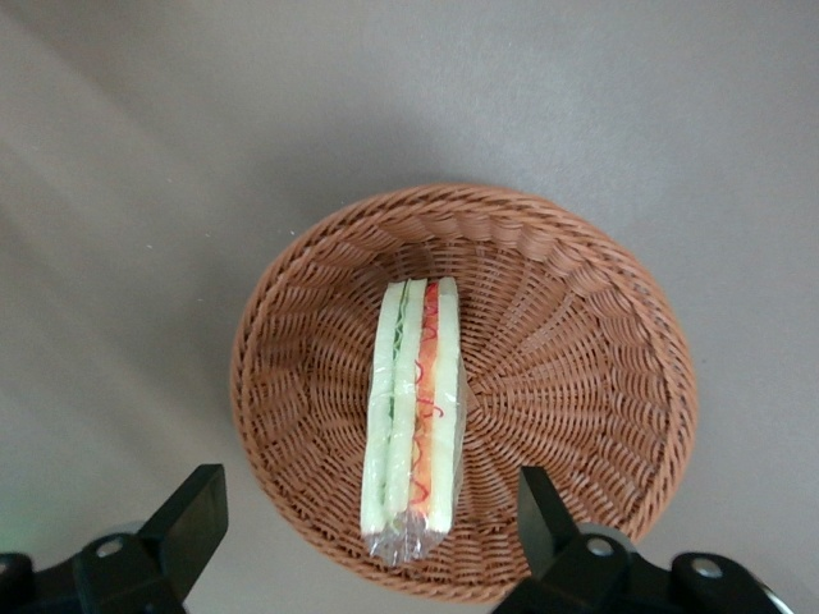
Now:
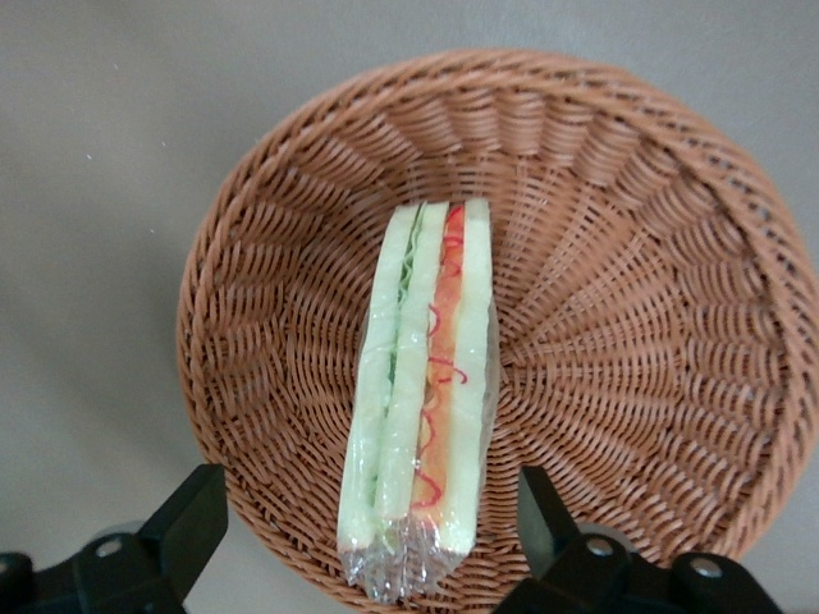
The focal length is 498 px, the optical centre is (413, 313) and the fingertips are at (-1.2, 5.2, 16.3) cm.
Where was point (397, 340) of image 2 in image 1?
[394, 388]
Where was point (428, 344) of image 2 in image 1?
[415, 390]
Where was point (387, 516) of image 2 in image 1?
[393, 510]
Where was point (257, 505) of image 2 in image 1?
[295, 507]
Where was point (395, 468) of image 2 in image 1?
[397, 479]
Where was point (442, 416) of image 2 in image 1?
[426, 440]
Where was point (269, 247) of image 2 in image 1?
[295, 315]
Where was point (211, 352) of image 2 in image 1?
[256, 395]
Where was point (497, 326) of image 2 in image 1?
[464, 372]
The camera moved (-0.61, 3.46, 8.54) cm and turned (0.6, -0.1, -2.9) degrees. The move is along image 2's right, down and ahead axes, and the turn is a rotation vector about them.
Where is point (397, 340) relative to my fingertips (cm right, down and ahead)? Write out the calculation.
Match in image 1: (394, 388)
Lens distortion: small
With the camera's turn undone = (394, 388) rotated by (-0.6, 0.1, 2.9) degrees = (391, 392)
Parallax in y = 392 − 340 = 52 px
Pixels from centre = 392 − 313 = 79 px
Depth = (focal length × move down − pixels from centre × move ahead) / parallax = (498 × 3.46 − 79 × 8.54) / 52 = (1723.08 − 674.66) / 52 = 1048.42 / 52 = 20.2 cm
Right of the camera = (x − centre x) × depth / focal length = (397 − 413) × 20.2 / 498 = -0.6 cm
Down from the camera = (y − centre y) × depth / focal length = (340 − 313) × 20.2 / 498 = 1.1 cm
Offset = (right, down, depth) − fingertips = (-0.6, 1.1, 20.2) − (-1.2, 5.2, 16.3) = (0.6, -4.1, 3.9) cm
Between the fingers? no
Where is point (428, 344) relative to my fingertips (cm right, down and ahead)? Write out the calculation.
Match in image 1: (415, 390)
Lens distortion: small
With the camera's turn undone = (415, 390) rotated by (-0.6, 0.1, 2.9) degrees = (412, 395)
Parallax in y = 395 − 344 = 51 px
Pixels from centre = 395 − 313 = 82 px
Depth = (focal length × move down − pixels from centre × move ahead) / parallax = (498 × 3.46 − 82 × 8.54) / 51 = (1723.08 − 700.28) / 51 = 1022.8 / 51 = 20.1 cm
Right of the camera = (x − centre x) × depth / focal length = (428 − 413) × 20.1 / 498 = 0.6 cm
Down from the camera = (y − centre y) × depth / focal length = (344 − 313) × 20.1 / 498 = 1.3 cm
Offset = (right, down, depth) − fingertips = (0.6, 1.3, 20.1) − (-1.2, 5.2, 16.3) = (1.8, -3.9, 3.8) cm
Between the fingers? no
